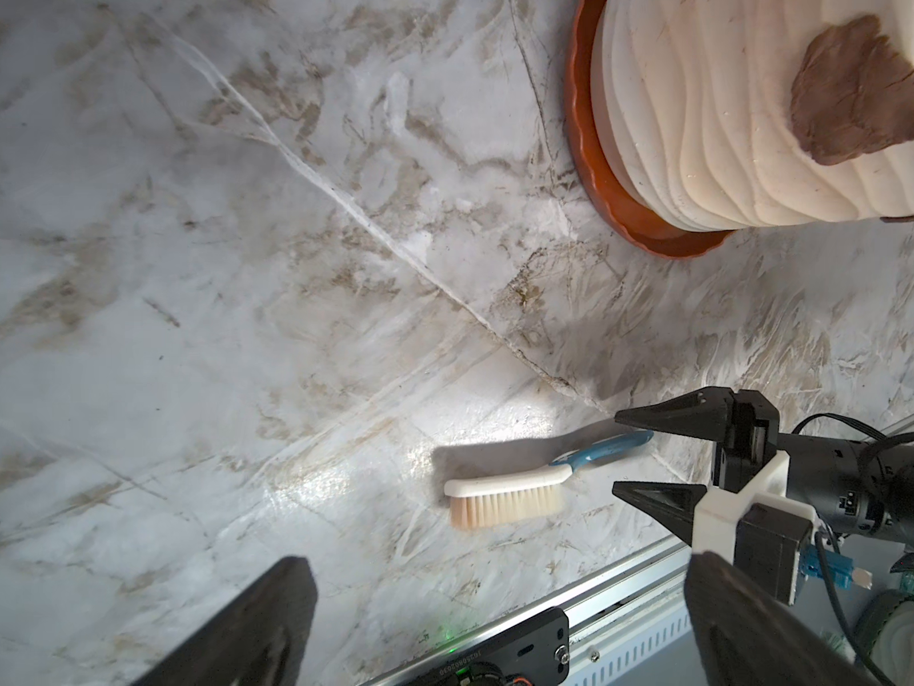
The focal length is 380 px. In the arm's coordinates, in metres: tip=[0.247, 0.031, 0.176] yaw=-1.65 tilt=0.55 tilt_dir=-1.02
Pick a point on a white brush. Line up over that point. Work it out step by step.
White brush: pixel (492, 501)
Spot straight below the gripper: (383, 404)
Offset right in the picture ~ 0.073 m
Offset up in the picture ~ -0.077 m
Picture right, in the arm's axes = (cos(yaw), sin(yaw)) = (cos(-1.65), sin(-1.65)) = (-0.079, -0.997)
Picture up, in the arm's axes = (-sin(yaw), cos(yaw)) = (0.997, -0.079)
Move = offset right * picture right + offset up * picture up = 0.073 * (-0.079, -0.997) + (-0.077) * (0.997, -0.079) = (-0.083, -0.067) m
New position = tip + move = (0.247, 0.031) + (-0.083, -0.067) = (0.164, -0.036) m
Distance to move = sqrt((-0.083)**2 + (-0.067)**2) = 0.107 m
Lined up before the move (within 0.02 m)? 0.107 >= 0.02, so no
